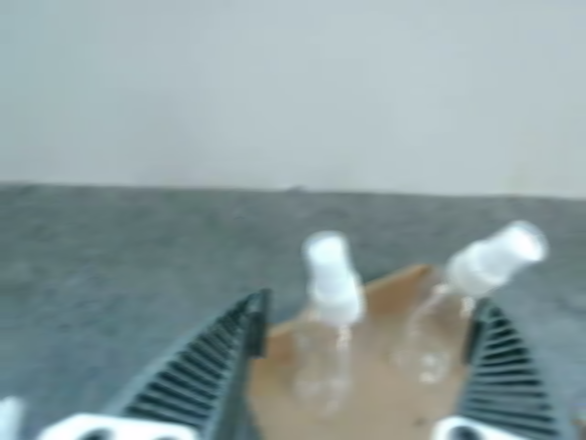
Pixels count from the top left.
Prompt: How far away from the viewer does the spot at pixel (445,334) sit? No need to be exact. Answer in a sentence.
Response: The distance from the camera to the spot at pixel (445,334) is 29 centimeters.

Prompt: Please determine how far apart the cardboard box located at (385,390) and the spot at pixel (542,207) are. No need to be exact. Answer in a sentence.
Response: As the crow flies, the cardboard box located at (385,390) to the spot at pixel (542,207) is 25 centimeters.

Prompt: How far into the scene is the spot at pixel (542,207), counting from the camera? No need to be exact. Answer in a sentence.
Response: Along the camera's viewing axis, the spot at pixel (542,207) is 40 centimeters out.

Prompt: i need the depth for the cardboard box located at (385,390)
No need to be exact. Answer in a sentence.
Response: From where the picture was taken, the cardboard box located at (385,390) is about 27 centimeters away.

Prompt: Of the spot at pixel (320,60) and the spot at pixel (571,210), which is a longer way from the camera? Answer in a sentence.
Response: Of the spot at pixel (320,60) and the spot at pixel (571,210), the more remote from the camera is the spot at pixel (571,210).

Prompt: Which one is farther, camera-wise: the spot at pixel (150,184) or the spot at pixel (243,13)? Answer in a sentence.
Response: Of the spot at pixel (150,184) and the spot at pixel (243,13), the one with the larger depth is the spot at pixel (150,184).

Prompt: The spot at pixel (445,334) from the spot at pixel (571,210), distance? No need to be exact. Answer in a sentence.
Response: Measured in 3D, the distance from the spot at pixel (445,334) to the spot at pixel (571,210) is 21 centimeters.

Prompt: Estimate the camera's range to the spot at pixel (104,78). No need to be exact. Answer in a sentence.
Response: The scene depth at the spot at pixel (104,78) is 33 centimeters.

